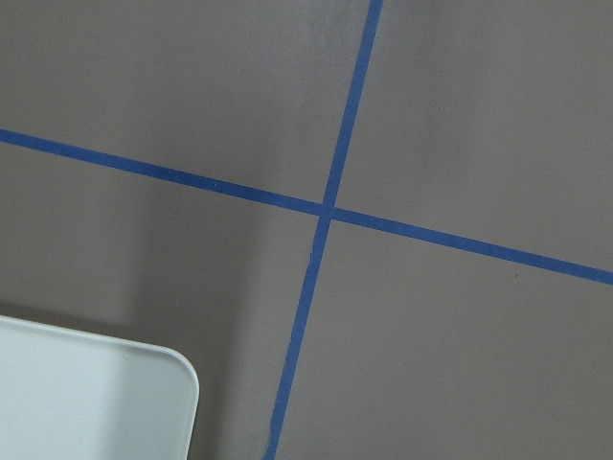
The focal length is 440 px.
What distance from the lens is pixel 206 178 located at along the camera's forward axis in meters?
0.359

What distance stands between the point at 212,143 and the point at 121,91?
84mm

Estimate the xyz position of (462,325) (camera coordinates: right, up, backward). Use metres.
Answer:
(0.128, -0.080, -0.364)

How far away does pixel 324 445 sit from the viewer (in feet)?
1.190

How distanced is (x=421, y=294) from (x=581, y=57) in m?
0.238

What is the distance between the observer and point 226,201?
36.0 centimetres

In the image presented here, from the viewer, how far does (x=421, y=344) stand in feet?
1.194

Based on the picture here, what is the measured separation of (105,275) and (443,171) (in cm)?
28.8

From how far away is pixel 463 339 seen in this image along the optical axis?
365 millimetres

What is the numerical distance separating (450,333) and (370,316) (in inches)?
2.68

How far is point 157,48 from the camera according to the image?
1.173 ft

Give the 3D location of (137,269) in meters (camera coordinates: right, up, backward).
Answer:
(-0.137, -0.034, -0.358)

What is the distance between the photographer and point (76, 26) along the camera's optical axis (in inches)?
14.02

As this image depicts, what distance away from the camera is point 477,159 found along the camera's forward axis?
1.193 feet

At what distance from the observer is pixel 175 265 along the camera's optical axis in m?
0.359

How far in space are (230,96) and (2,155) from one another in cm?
19.0

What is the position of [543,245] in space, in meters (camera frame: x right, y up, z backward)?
(0.196, -0.014, -0.365)

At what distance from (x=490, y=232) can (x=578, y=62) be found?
15.9cm
